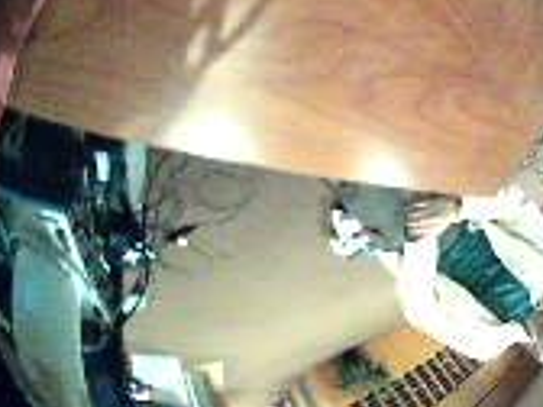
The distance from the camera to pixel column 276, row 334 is 7.9 feet.
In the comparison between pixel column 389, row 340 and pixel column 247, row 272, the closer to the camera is pixel column 247, row 272.
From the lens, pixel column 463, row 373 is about 10.5 feet away.
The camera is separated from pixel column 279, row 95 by 0.4 feet.
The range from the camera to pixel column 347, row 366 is 12.2 feet.
